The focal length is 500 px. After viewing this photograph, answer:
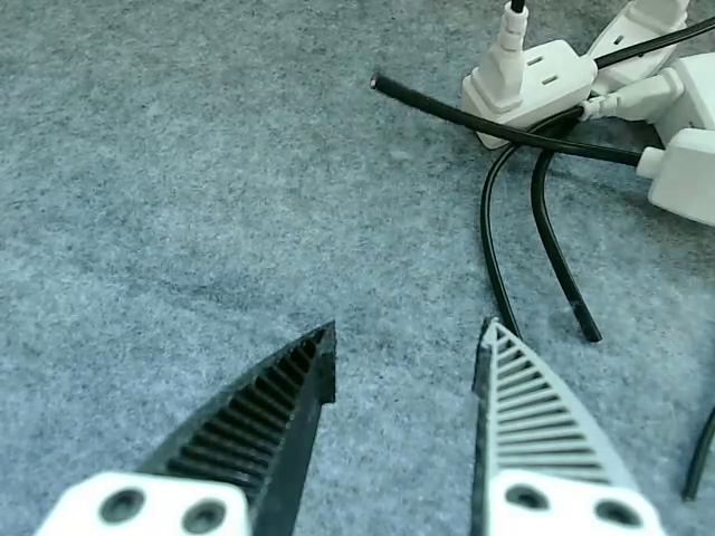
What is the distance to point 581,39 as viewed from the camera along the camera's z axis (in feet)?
0.834

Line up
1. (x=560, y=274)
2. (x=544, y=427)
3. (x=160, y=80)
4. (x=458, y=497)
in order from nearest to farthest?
(x=544, y=427), (x=458, y=497), (x=560, y=274), (x=160, y=80)

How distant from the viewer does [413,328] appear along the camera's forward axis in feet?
0.622

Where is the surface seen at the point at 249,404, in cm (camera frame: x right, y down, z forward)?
(-2.1, 2.6, 9.8)

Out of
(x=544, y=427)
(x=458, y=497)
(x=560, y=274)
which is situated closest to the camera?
(x=544, y=427)

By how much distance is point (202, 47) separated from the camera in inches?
10.39

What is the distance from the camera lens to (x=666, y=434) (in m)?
0.172

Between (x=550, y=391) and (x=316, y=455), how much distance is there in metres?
0.093

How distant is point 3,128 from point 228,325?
0.152m

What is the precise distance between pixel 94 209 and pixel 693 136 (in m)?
0.234

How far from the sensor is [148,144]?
9.13 inches

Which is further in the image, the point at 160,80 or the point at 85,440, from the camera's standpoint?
the point at 160,80

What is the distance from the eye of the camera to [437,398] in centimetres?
17.7

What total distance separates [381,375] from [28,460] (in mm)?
121

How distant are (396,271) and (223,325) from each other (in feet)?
0.228

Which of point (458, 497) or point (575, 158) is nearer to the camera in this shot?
point (458, 497)

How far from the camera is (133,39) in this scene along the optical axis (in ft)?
0.873

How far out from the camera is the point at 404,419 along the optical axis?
0.174m

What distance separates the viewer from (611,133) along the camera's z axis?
0.230m

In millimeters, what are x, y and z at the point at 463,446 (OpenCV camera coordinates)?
(35, 59, 169)

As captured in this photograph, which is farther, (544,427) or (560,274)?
(560,274)

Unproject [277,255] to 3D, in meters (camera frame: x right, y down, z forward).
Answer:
(-0.033, -0.006, 0.205)

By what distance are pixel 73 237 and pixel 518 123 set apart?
0.624 feet
